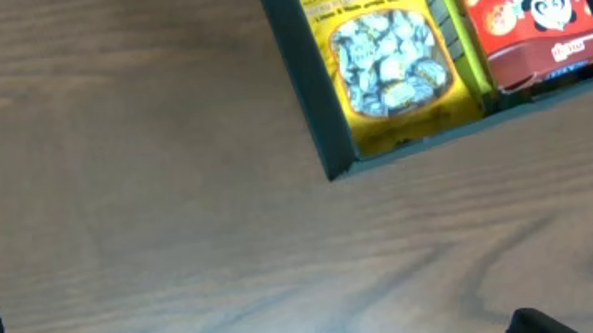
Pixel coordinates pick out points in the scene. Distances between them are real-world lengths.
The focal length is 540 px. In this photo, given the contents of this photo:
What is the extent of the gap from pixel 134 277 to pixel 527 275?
281 mm

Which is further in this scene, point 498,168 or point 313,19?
point 498,168

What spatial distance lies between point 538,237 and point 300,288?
17.9 centimetres

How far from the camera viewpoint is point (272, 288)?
38.4 cm

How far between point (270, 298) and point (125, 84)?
189 millimetres

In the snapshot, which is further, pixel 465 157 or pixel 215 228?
pixel 465 157

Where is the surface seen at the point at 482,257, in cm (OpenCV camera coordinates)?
(13.2, 6.5, 40.5)

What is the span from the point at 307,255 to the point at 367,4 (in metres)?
0.184

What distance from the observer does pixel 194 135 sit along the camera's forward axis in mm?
393

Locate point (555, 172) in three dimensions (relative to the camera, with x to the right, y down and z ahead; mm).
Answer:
(192, 4, 422)

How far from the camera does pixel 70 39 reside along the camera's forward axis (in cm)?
39.2

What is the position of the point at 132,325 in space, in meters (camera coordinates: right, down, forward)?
(-0.114, 0.110, 0.368)

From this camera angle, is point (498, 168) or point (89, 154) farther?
point (498, 168)

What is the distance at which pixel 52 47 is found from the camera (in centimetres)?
39.0

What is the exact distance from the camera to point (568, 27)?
13.81 inches

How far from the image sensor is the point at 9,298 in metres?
0.361

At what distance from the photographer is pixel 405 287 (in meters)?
0.395

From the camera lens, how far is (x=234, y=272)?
0.382 m

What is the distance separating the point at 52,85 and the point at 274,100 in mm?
165

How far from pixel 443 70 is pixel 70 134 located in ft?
0.888

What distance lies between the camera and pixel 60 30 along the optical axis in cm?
39.2
